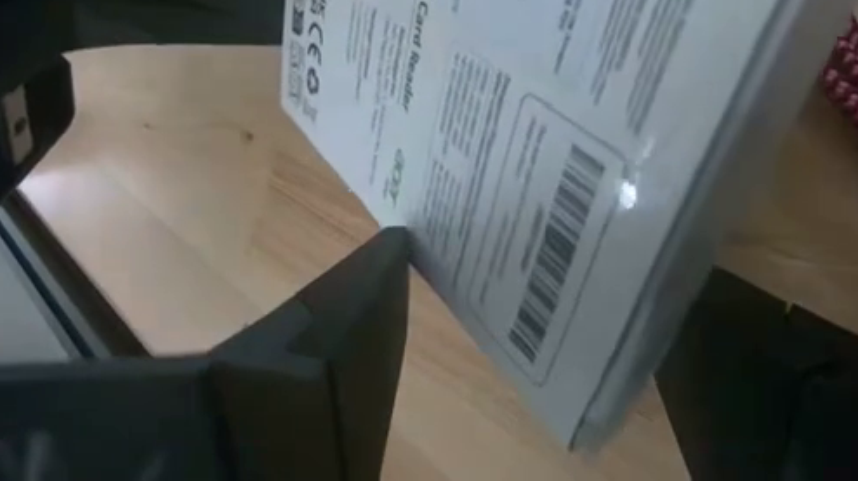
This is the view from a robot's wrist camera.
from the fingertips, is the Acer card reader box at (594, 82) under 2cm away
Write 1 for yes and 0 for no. 0
